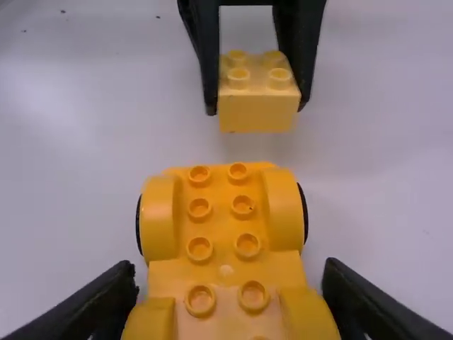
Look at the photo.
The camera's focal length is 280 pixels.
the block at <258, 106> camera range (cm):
11.0
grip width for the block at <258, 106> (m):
0.032
